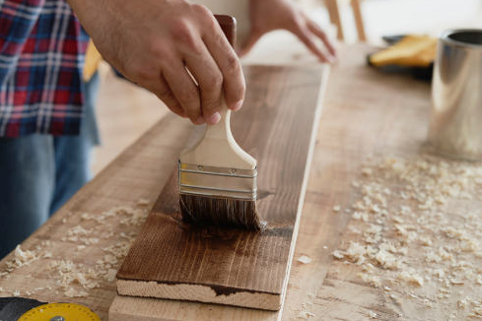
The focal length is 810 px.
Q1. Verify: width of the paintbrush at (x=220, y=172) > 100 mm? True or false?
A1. False.

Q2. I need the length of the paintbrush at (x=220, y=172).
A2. 190 mm.

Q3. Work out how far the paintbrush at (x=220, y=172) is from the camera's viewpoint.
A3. 729 mm.

